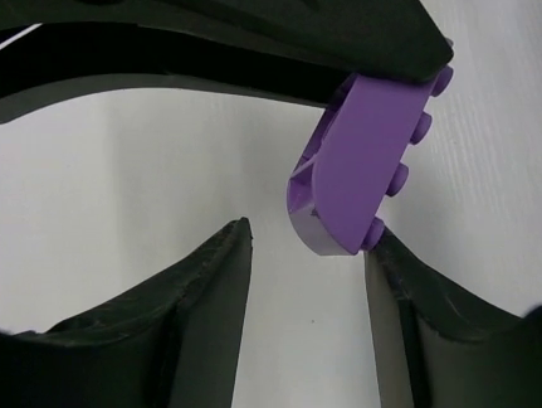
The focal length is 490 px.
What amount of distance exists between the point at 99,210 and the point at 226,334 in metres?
0.29

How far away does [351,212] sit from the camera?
115mm

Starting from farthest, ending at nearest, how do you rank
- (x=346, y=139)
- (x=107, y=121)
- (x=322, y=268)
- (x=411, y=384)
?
1. (x=107, y=121)
2. (x=322, y=268)
3. (x=346, y=139)
4. (x=411, y=384)

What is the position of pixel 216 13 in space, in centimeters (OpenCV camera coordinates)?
(-1.2, -4.1, 10.5)

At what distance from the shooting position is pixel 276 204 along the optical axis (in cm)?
35.0

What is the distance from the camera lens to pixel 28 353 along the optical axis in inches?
1.82

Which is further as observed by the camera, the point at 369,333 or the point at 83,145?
the point at 83,145

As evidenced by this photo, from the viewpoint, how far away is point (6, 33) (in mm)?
138

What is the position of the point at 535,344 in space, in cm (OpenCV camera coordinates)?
(2.1, 1.1, 3.8)

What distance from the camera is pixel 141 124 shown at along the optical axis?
1.259 feet

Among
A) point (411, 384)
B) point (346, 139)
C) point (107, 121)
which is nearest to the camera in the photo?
point (411, 384)

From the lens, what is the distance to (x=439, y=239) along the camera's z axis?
31.8 cm

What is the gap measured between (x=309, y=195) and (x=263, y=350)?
9.70 inches

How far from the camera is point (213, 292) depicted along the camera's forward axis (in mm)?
107

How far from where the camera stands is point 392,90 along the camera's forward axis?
4.67 inches

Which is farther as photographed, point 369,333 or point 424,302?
point 369,333

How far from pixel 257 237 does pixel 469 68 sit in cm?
18.9

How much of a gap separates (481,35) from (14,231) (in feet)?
1.24

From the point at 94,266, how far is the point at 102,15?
0.988 feet

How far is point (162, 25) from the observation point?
11.2 centimetres

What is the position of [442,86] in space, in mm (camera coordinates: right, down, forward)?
(45, -31, 125)

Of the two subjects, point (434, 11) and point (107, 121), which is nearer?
point (434, 11)

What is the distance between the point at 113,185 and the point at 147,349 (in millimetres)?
331
